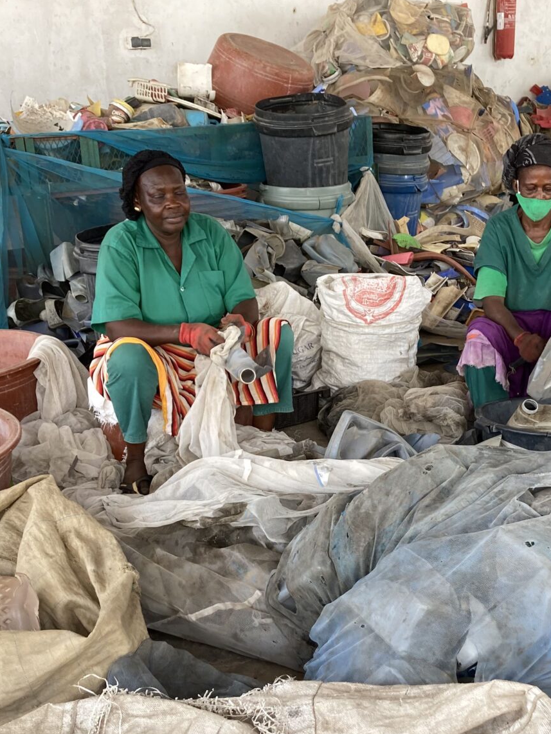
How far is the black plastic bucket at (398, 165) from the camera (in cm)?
631.2
